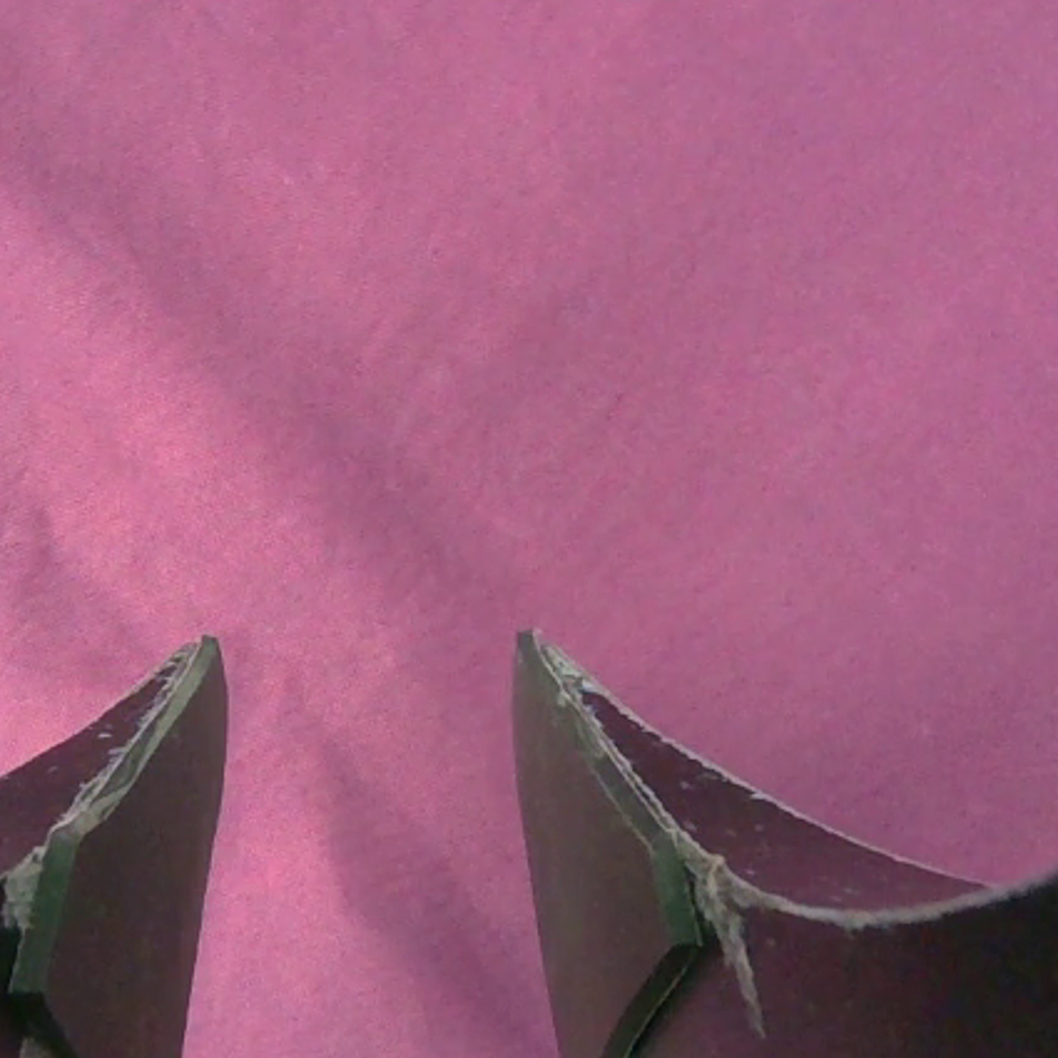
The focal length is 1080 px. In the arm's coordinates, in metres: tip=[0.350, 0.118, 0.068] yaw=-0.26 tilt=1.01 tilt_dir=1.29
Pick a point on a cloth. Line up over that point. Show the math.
Cloth: at (782, 317)
Spot straight below the gripper: (361, 668)
Gap right in the image ≈ 0.084 m
Gap up in the image ≈ 0.069 m
Image right, in the arm's axes = (cos(yaw), sin(yaw)) = (cos(-0.26), sin(-0.26)) = (0.966, -0.257)
Image up, in the arm's axes = (-sin(yaw), cos(yaw)) = (0.257, 0.966)
Move = gap right × image right + gap up × image up = 0.084 × (0.966, -0.257) + 0.069 × (0.257, 0.966) = (0.099, 0.045) m
Goal = tip + move = (0.350, 0.118) + (0.099, 0.045) = (0.449, 0.163) m
Distance to move = √(0.099² + 0.045²) = 0.109 m
Lined up to begin with (within 0.02 m)? 0.109 ≥ 0.02, so no
